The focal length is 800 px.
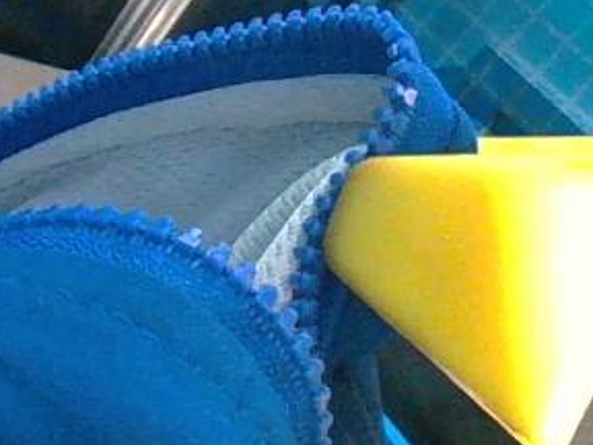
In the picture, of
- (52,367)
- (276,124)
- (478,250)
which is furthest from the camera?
(276,124)

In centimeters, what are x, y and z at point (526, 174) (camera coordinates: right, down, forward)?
(2.7, -0.6, 9.6)

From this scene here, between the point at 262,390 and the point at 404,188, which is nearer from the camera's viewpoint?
the point at 262,390

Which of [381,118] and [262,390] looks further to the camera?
[381,118]

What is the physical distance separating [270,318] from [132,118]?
6.7 cm

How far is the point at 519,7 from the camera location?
2.318 feet

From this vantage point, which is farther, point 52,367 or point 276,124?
point 276,124

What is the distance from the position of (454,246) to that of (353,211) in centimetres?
1.4

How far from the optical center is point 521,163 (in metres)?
0.10

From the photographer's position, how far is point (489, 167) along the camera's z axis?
98 millimetres

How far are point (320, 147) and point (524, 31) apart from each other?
63.2 centimetres

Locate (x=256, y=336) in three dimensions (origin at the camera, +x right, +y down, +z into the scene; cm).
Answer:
(-0.4, 1.3, 8.8)

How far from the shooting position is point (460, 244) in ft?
0.32

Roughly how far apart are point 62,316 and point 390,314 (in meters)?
0.04

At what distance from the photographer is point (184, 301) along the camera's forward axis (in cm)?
8.2

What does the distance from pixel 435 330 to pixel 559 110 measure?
24.98 inches

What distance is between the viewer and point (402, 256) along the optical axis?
101 mm

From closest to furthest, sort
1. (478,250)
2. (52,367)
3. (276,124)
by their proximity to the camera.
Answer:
(52,367), (478,250), (276,124)

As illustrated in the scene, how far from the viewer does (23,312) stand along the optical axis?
7.7 cm

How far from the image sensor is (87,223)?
9.0 cm

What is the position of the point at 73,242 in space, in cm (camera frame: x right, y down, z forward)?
(-2.5, 0.2, 8.7)

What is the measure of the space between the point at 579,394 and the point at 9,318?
0.210 feet

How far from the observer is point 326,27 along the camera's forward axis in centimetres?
12.6
